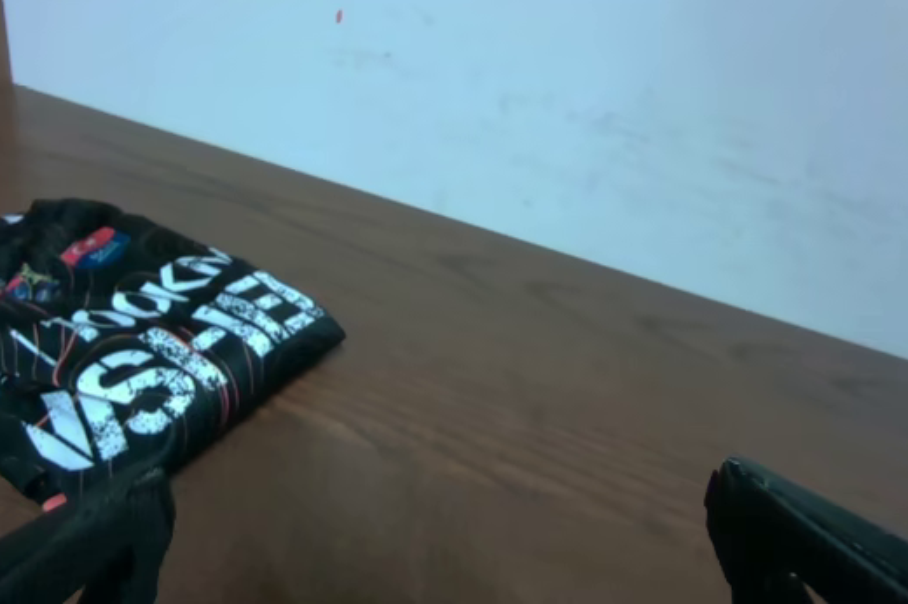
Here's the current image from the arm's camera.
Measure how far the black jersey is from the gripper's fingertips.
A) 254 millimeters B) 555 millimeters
A
